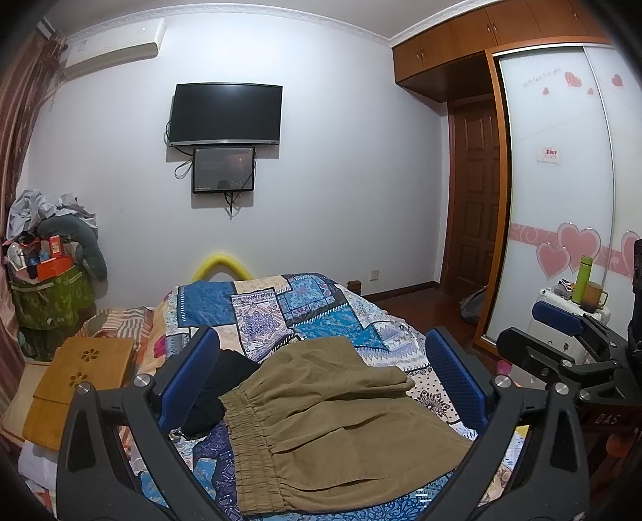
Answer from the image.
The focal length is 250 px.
Question: From where this photo was taken, how far away is the black garment at (x=209, y=393)? Answer in a sentence.
Answer: Along the camera's viewing axis, the black garment at (x=209, y=393) is 0.47 m out.

Question: Which has more distance from the camera: the patchwork bedspread at (x=280, y=308) or the spot at pixel (x=273, y=132)? Answer in a sentence.
Answer: Of the spot at pixel (x=273, y=132) and the patchwork bedspread at (x=280, y=308), the camera is farther from the spot at pixel (x=273, y=132).

Question: Compute the depth of the spot at pixel (x=400, y=235) in camera coordinates. Tell me briefly.
Answer: The spot at pixel (x=400, y=235) sits 2.17 m from the camera.

Question: Along the viewing direction, how far away is the spot at pixel (x=413, y=61)? Tell me briefly.
Answer: The spot at pixel (x=413, y=61) sits 1.48 m from the camera.

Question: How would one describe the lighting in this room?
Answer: Soft, fairly even indoor light

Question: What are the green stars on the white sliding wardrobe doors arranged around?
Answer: The doors show pink hearts, not green stars.

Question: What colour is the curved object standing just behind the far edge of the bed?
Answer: Yellow

